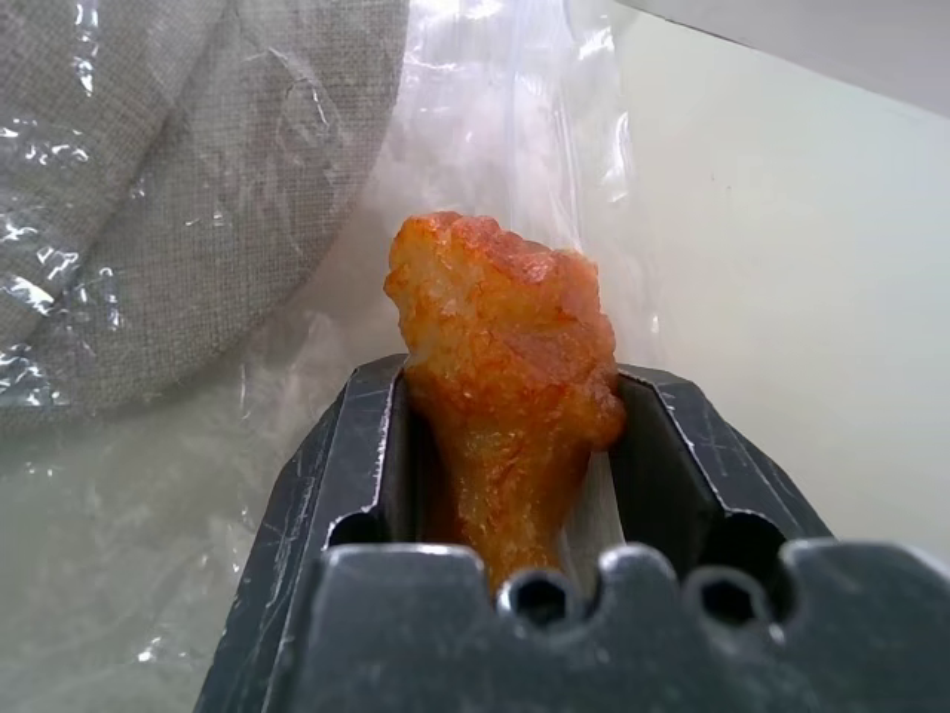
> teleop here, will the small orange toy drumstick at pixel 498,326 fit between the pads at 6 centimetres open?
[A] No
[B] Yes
B
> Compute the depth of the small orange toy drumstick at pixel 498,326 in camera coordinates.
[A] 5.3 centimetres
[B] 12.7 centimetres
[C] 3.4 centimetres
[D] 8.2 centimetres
D
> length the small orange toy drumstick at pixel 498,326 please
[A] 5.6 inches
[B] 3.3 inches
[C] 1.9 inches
C
